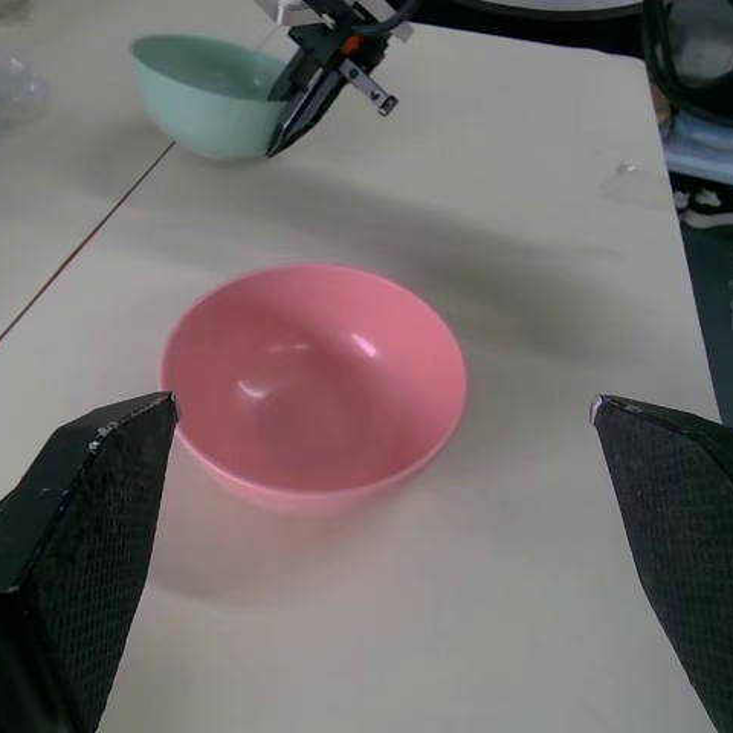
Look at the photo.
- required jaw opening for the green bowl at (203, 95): 9.4 cm
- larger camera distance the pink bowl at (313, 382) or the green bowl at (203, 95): The green bowl
